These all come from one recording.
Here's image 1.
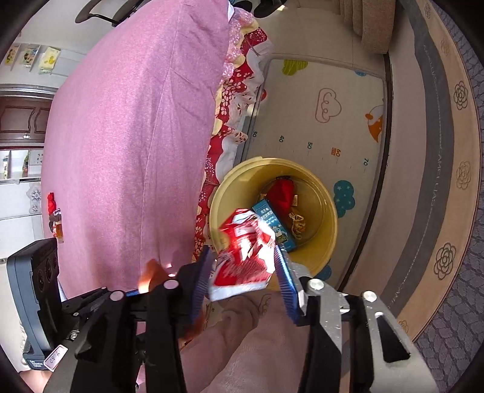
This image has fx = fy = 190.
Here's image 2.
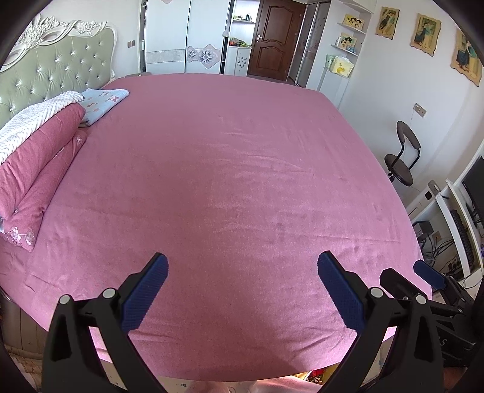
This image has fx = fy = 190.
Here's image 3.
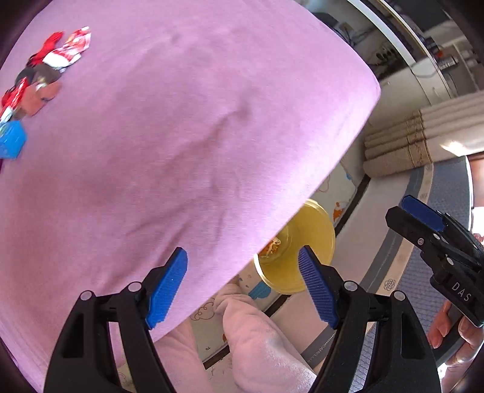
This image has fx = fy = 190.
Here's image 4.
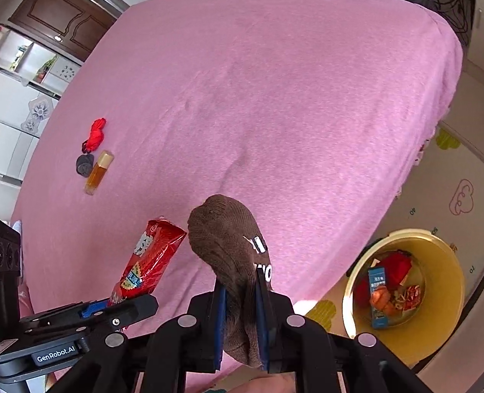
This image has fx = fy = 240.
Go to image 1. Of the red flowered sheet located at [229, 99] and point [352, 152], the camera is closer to the red flowered sheet located at [229, 99].
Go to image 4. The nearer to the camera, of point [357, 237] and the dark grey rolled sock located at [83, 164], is point [357, 237].
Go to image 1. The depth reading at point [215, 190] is 49.2 centimeters.
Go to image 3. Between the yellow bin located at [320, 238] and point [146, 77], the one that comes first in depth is point [146, 77].
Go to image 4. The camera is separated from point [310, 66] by 29.1 centimeters.
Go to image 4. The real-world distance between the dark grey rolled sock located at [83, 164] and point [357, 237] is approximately 65.5 centimeters.
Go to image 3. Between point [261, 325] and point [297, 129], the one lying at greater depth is point [261, 325].
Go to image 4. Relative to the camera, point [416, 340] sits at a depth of 36.2 centimeters.
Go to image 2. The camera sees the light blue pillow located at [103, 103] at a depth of 81.3 centimeters.
